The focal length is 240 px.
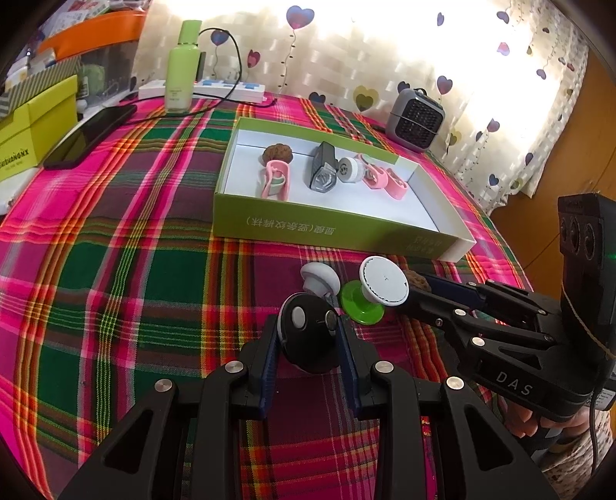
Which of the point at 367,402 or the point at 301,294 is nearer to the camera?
the point at 367,402

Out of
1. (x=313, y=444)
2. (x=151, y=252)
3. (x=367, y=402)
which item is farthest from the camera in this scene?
(x=151, y=252)

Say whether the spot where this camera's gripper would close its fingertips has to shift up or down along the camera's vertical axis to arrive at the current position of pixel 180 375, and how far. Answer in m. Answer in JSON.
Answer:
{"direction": "down", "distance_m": 0.021}

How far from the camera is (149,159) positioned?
18.4 cm

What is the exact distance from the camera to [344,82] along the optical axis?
473 mm

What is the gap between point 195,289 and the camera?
0.127 metres

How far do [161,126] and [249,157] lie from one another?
14.9 cm

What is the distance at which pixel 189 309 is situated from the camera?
0.389 feet

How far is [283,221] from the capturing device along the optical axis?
0.148 meters

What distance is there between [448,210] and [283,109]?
1.099 ft

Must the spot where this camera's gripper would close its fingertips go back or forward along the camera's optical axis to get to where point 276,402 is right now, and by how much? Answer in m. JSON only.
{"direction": "back", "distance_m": 0.028}

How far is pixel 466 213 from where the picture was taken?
33.6cm

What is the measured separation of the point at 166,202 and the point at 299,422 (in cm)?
17.5

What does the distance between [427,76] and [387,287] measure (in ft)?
2.351

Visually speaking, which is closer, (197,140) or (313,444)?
(313,444)

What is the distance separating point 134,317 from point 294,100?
1.686 feet

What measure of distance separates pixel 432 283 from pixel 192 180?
0.213 metres

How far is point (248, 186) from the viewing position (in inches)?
7.58

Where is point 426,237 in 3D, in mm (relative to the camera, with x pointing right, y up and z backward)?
(99, 20, -180)

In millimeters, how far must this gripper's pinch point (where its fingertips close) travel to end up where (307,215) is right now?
65

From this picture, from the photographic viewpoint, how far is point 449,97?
0.485 metres

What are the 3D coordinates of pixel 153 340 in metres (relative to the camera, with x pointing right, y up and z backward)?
(-0.081, -0.042, -0.101)

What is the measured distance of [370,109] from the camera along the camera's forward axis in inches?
20.87

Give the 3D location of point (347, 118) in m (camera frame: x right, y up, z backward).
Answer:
(0.089, 0.317, -0.452)

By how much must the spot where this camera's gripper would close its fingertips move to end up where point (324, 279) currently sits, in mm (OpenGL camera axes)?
(10, 24, -4)

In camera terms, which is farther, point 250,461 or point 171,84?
point 171,84

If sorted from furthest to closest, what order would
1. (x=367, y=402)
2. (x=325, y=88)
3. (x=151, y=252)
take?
(x=325, y=88), (x=151, y=252), (x=367, y=402)
